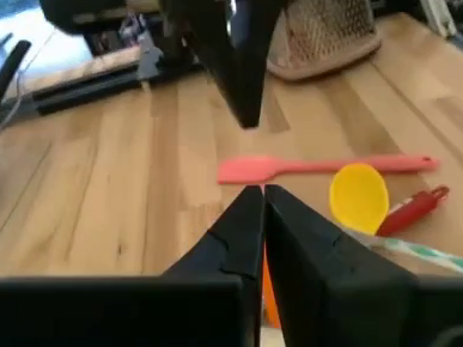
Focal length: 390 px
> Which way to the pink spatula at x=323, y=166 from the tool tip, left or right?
Right
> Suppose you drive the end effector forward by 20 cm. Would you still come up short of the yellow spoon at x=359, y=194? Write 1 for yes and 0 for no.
0
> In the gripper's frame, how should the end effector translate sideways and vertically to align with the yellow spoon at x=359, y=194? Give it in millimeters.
90 mm right, 90 mm down
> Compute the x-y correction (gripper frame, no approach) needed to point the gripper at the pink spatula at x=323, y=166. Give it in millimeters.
80 mm right, 101 mm down
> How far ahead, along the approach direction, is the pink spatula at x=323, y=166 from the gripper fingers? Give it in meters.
Approximately 0.246 m
